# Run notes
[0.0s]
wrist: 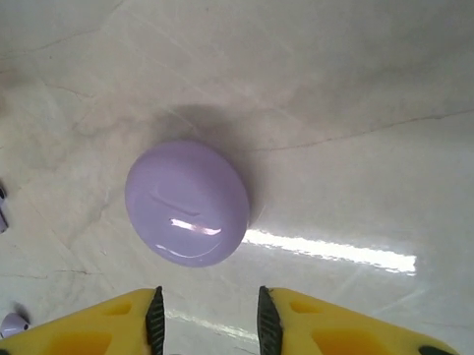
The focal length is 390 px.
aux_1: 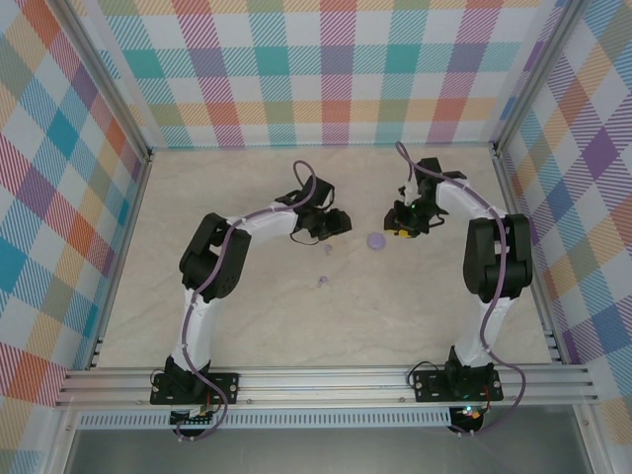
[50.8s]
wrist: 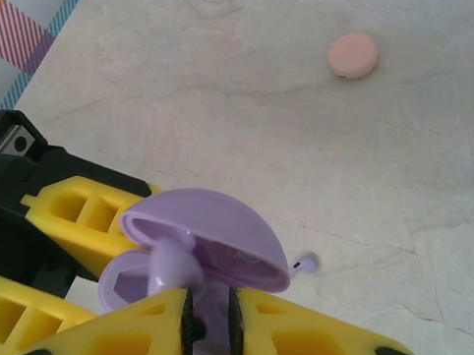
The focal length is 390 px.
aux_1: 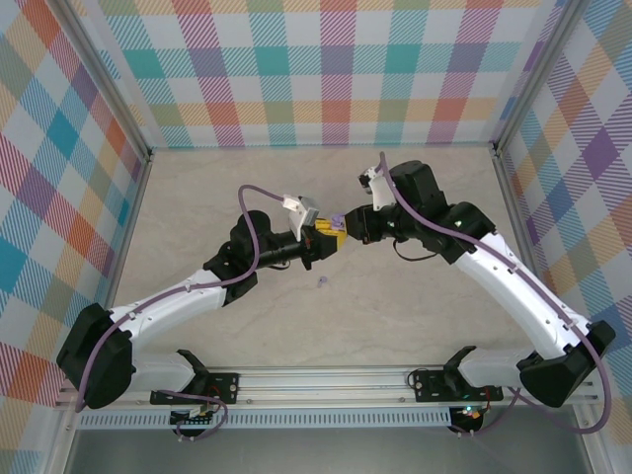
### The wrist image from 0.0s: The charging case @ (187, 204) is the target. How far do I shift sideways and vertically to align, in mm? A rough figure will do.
Left: 7 millimetres, up: 2 millimetres.

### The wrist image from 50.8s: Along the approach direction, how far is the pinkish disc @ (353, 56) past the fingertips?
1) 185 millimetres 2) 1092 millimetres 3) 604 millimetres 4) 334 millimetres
4) 334 millimetres

